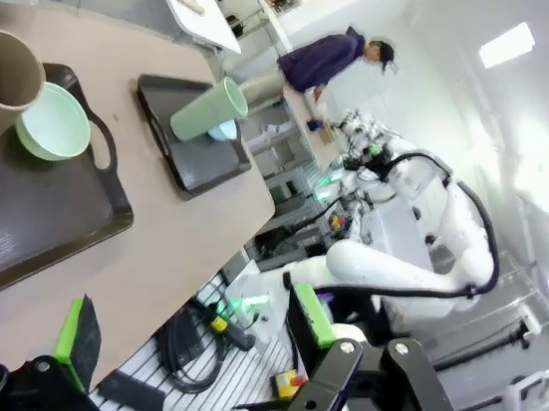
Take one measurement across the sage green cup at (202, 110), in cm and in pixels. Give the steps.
Real span ≈ 17.3 cm
Endpoints: (171, 123), (242, 94)
Span in pixels = √((242 − 171)² + (123 − 94)²) = 77 px
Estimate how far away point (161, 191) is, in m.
0.685
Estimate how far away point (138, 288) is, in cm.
53.4
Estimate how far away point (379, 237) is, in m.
2.521
